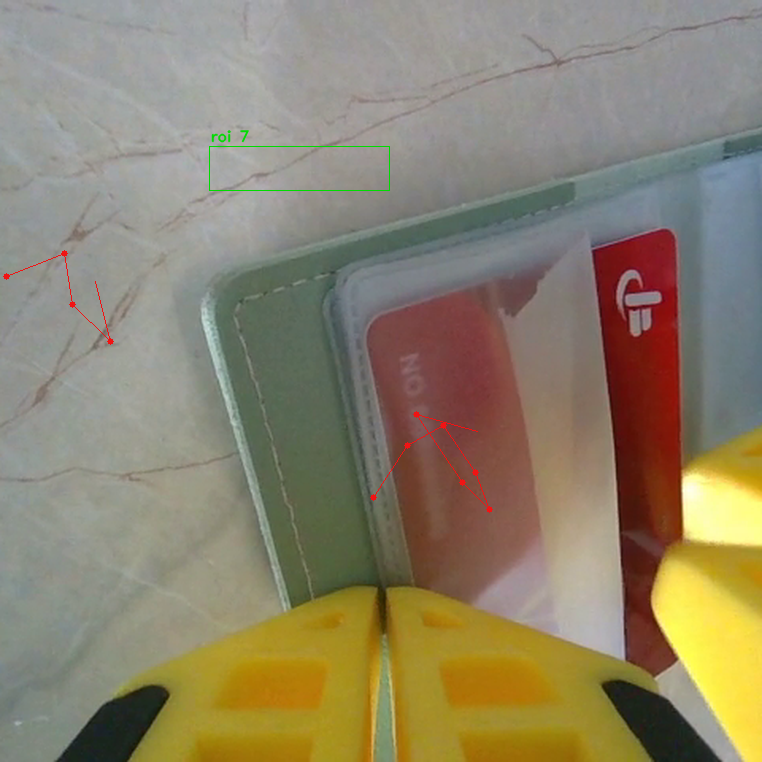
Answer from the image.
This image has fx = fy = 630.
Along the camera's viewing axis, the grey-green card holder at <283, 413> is 3.2 inches out.
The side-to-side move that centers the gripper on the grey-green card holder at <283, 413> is 0.5 inches to the left.
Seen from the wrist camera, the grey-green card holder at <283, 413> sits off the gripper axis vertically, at 1.3 inches up.
